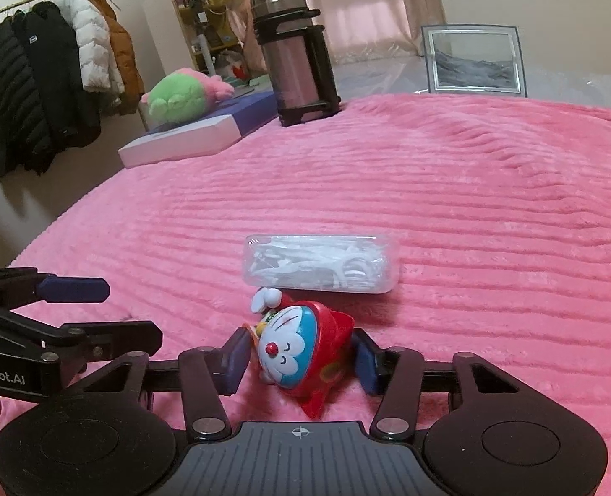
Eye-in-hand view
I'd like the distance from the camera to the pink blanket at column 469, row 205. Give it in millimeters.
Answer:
The pink blanket at column 469, row 205 sits about 226 millimeters away.
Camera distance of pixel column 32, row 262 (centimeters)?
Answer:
That's 40.1 centimeters.
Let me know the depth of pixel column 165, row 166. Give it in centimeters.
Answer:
56.6 centimeters or so.
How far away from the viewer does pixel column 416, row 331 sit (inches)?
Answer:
I'd estimate 6.1 inches.
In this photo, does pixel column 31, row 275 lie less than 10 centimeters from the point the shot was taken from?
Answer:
no
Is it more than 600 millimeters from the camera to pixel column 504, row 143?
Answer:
no
